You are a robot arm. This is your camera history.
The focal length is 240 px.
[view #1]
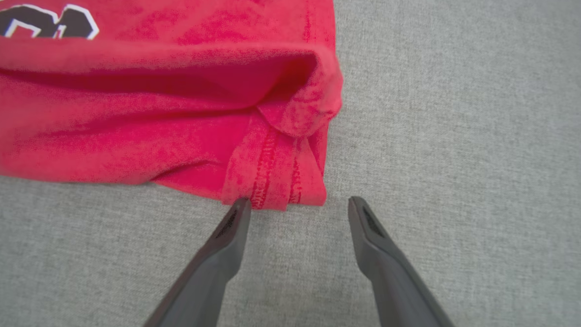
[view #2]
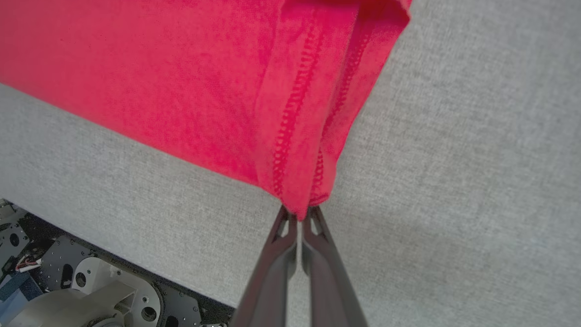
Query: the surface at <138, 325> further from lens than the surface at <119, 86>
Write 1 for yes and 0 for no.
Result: 1
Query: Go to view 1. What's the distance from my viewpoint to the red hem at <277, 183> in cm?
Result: 10.7 centimeters, roughly.
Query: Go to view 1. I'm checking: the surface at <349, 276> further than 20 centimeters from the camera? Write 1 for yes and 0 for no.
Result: 0
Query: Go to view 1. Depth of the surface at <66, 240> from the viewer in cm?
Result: It's about 11.1 centimeters away.
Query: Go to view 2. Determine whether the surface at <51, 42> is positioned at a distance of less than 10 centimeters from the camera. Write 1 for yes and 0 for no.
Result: 0
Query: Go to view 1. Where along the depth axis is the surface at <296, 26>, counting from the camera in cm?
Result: The depth is 14.9 centimeters.
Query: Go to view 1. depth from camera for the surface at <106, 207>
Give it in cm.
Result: That's 11.6 centimeters.
